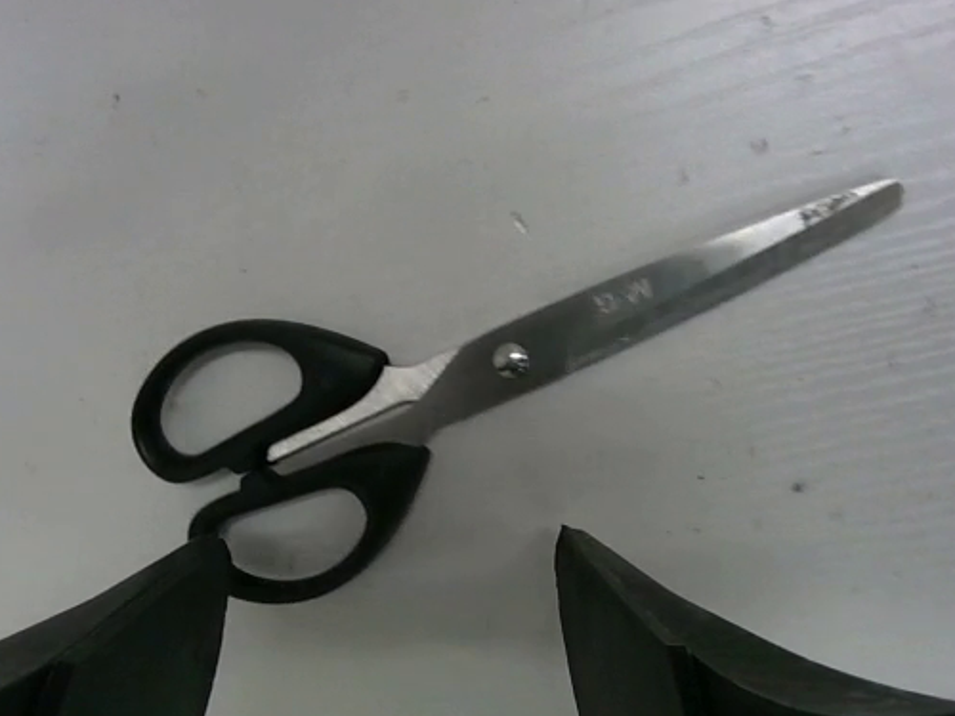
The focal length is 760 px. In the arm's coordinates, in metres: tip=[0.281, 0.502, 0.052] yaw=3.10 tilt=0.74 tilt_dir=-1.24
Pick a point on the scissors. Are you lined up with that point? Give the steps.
Scissors: at (352, 388)
Going straight down, the gripper lands at: (421, 523)
Error right in the image ~ -0.012 m
Error up in the image ~ 0.031 m
Image right, in the arm's axes = (cos(yaw), sin(yaw)) = (cos(3.10), sin(3.10)) = (-0.999, 0.042)
Image up, in the arm's axes = (-sin(yaw), cos(yaw)) = (-0.042, -0.999)
Move = error right * image right + error up * image up = -0.012 * (-0.999, 0.042) + 0.031 * (-0.042, -0.999) = (0.011, -0.031) m
Goal = tip + move = (0.281, 0.502) + (0.011, -0.031) = (0.292, 0.471) m
Distance to move = sqrt(0.011**2 + (-0.031)**2) = 0.033 m
Lined up (within 0.02 m)? 0.033 >= 0.02, so no
